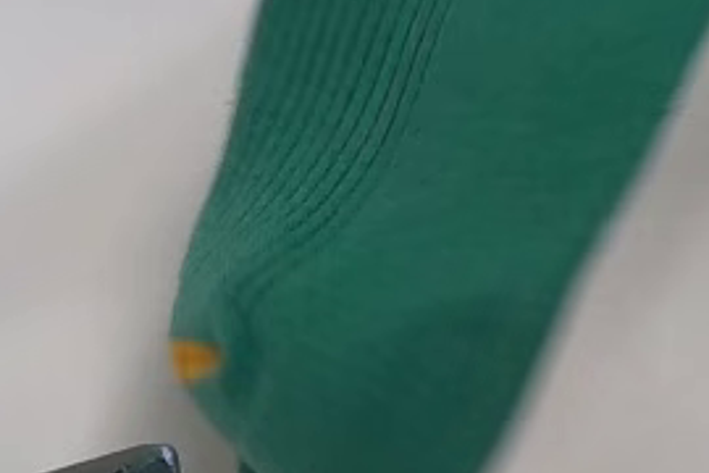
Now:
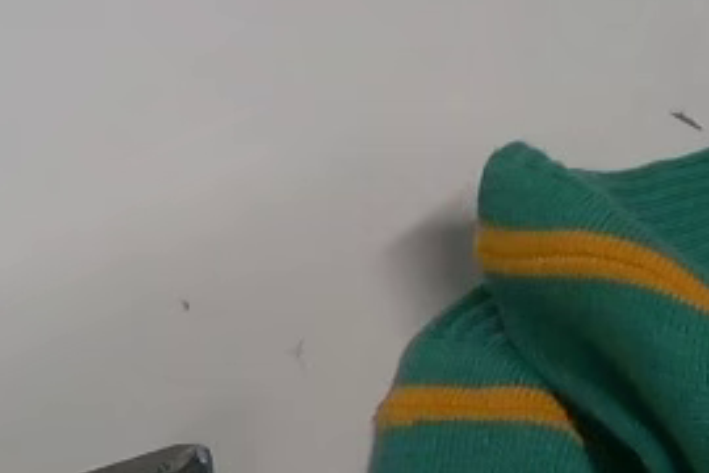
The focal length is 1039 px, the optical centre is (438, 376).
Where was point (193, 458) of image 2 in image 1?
on the gripper
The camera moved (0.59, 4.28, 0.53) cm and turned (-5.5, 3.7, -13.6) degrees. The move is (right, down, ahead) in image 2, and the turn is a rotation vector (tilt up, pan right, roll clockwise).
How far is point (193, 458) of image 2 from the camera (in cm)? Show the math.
In image 1: it moves with the camera, so can't triangulate
Depth by eye ≈ 10.0 cm
